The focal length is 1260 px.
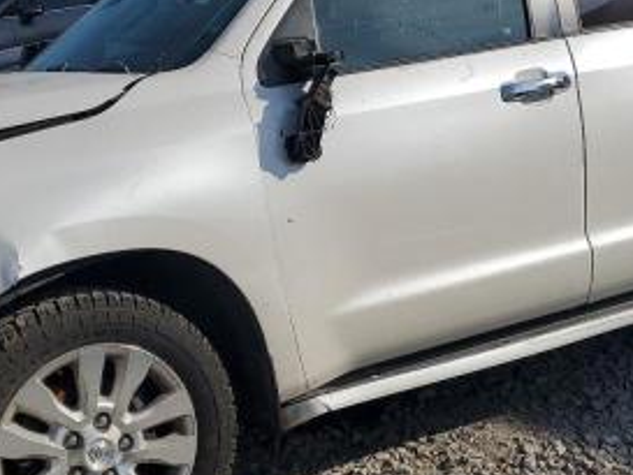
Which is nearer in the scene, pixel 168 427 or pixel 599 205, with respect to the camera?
pixel 168 427

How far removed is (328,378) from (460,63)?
1.02 meters

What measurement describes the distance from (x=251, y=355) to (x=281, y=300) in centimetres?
19

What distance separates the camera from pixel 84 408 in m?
3.23

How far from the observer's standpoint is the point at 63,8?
14.4 m

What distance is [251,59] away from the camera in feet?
11.6

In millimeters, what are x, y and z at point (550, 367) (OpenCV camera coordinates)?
(893, 495, 4794)

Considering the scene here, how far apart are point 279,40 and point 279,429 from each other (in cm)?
110

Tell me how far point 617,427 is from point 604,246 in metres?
0.66

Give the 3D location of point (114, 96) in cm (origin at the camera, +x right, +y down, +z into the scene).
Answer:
(-55, -38, 343)

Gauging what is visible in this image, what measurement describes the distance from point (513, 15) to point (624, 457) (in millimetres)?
1457

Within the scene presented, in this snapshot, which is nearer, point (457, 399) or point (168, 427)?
point (168, 427)

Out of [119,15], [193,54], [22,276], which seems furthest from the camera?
[119,15]

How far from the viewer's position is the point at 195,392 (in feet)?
11.0

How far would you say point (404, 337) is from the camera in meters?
3.71

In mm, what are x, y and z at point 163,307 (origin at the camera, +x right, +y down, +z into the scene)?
(-404, 184, 3326)

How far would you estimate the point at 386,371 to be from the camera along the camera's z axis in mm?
3705

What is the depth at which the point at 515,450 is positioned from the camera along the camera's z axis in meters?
4.12

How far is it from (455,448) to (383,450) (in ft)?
0.78

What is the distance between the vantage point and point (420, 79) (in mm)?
3699

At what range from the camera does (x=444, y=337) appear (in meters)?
3.81

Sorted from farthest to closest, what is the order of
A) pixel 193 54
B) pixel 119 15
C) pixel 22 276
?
pixel 119 15 → pixel 193 54 → pixel 22 276
